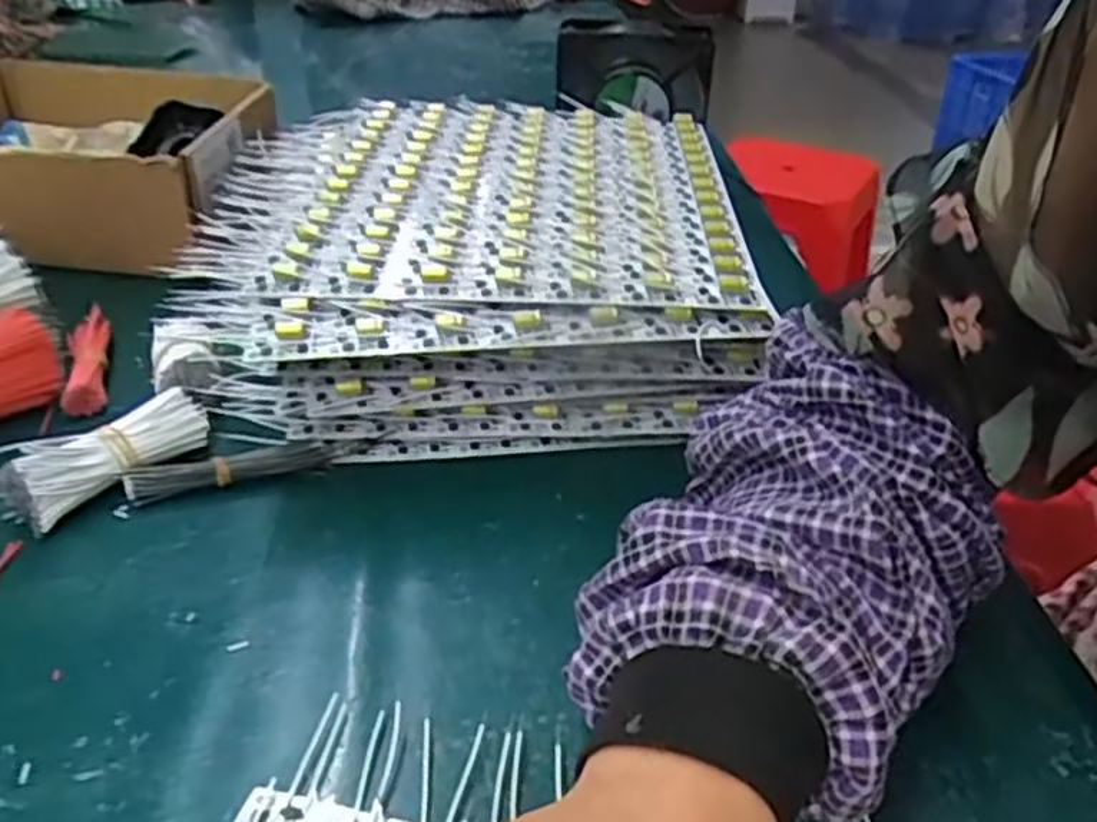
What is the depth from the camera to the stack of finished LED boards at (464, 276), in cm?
56.5
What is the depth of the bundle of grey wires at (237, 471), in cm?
44.0
